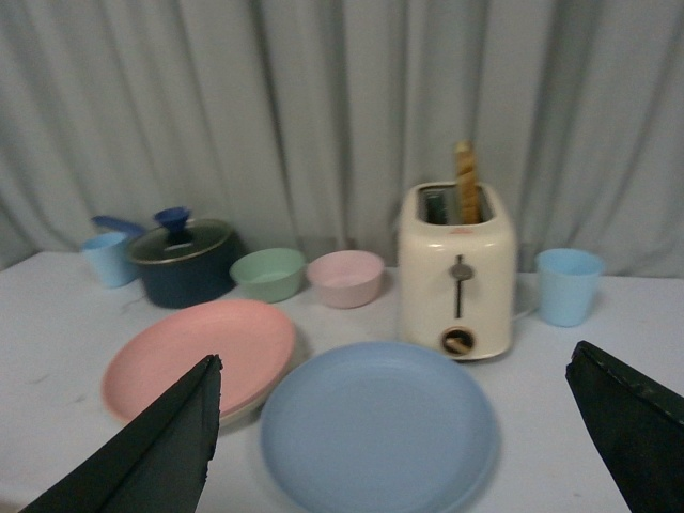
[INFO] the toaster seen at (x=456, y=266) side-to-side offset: right by 10.8 cm
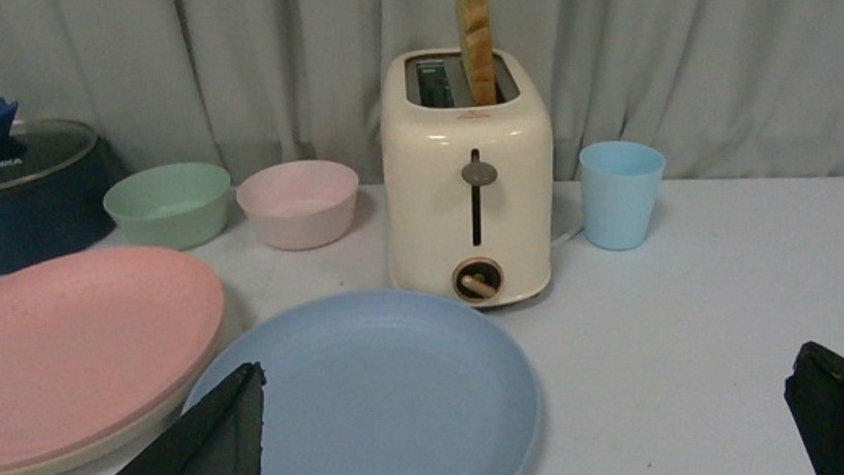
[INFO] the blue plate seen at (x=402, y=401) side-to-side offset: left by 4.0 cm
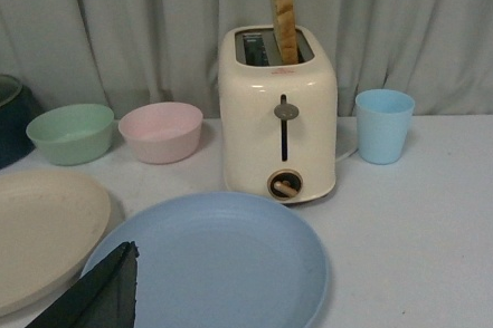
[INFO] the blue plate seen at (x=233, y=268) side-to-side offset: left by 4.0 cm
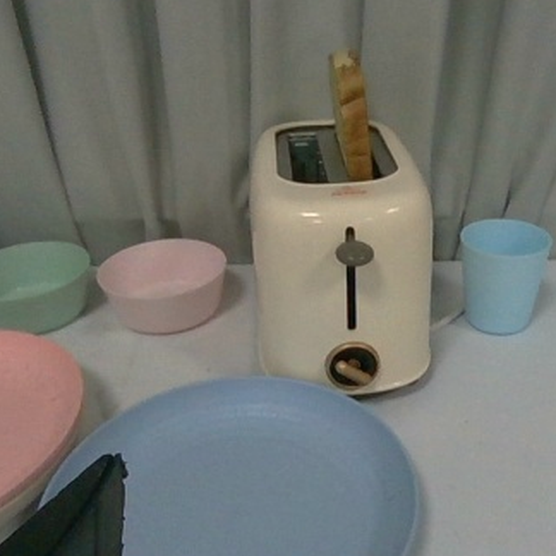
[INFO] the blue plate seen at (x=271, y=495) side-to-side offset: left by 4.0 cm
